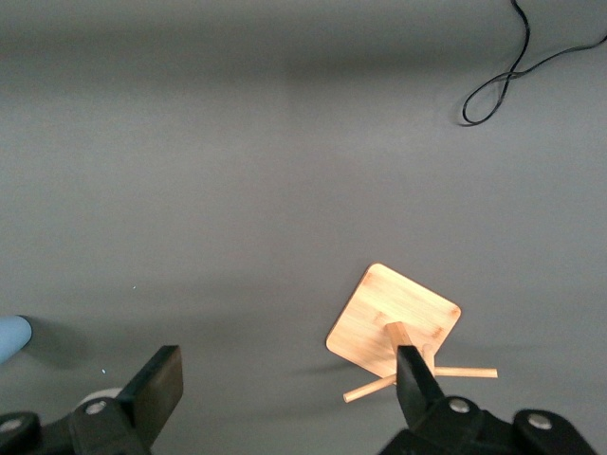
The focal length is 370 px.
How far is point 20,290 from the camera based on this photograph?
604mm

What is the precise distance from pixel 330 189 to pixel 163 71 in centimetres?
30.5

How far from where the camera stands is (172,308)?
597 millimetres

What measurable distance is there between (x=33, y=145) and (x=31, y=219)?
11.8cm

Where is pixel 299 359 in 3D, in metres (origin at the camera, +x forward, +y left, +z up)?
(0.601, 0.011, -0.215)

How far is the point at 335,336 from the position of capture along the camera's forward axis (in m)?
0.583

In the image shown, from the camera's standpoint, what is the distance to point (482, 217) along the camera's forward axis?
0.556 meters

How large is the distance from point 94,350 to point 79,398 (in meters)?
0.096

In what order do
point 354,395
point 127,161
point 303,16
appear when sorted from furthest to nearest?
point 127,161 → point 303,16 → point 354,395

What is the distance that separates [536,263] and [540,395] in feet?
0.727

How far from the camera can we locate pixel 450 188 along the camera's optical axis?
21.72 inches

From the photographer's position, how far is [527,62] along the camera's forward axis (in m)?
0.523

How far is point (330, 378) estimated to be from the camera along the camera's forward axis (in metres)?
0.603

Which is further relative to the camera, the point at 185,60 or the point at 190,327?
the point at 190,327

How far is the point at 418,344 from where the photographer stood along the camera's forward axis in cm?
57.7

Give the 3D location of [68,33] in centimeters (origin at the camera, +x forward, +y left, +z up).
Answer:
(54.2, 35.4, 29.1)

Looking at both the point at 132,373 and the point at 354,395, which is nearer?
the point at 354,395
